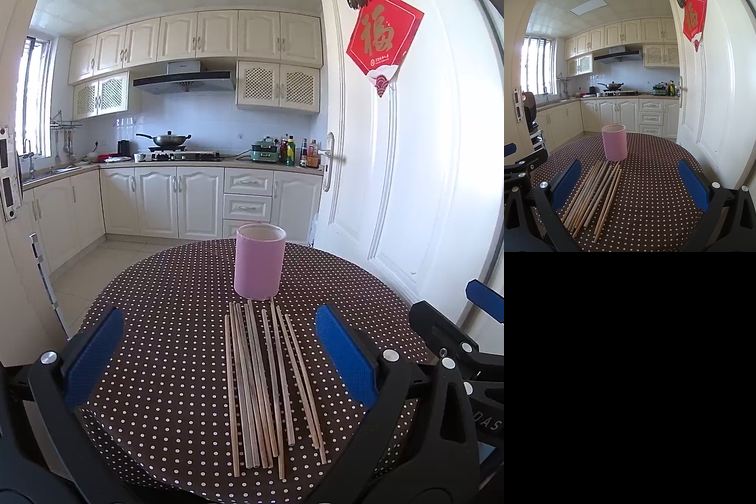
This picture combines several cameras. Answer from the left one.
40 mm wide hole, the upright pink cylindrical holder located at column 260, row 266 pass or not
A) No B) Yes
A) No
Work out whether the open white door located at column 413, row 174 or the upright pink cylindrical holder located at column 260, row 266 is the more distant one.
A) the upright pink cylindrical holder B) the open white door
B) the open white door
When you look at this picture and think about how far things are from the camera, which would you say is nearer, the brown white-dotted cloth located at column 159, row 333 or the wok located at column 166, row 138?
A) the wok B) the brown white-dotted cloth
B) the brown white-dotted cloth
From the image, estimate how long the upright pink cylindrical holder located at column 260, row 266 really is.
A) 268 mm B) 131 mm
B) 131 mm
